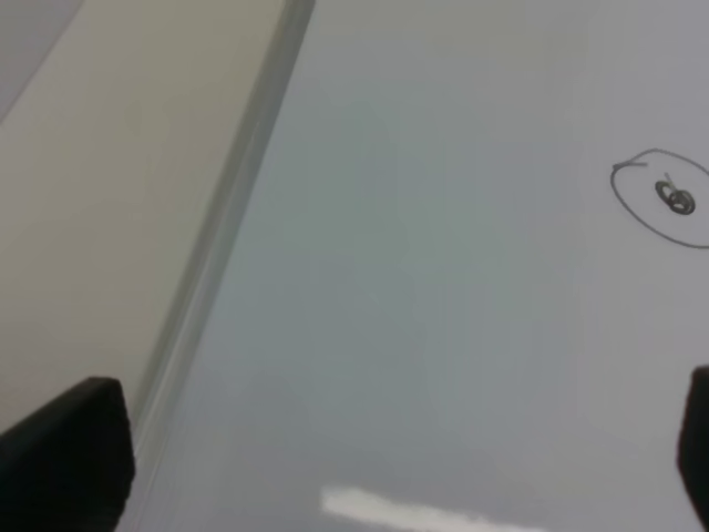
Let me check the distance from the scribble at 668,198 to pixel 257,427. The Euclidean distance from the scribble at 668,198 to pixel 257,427 measures 29.9 centimeters.
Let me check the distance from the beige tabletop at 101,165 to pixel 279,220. The Euclidean distance from the beige tabletop at 101,165 to pixel 279,220 measures 11.6 centimeters.
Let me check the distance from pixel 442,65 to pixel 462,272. The Euclidean distance from pixel 442,65 to pixel 462,272 measures 17.2 centimeters.
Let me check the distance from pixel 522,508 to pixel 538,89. The Euclidean distance from pixel 522,508 to pixel 538,89 measures 29.1 centimeters.
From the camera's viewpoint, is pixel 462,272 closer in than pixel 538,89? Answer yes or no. Yes.
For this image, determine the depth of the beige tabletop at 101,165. The photo places the beige tabletop at 101,165 at a depth of 41.7 centimeters.
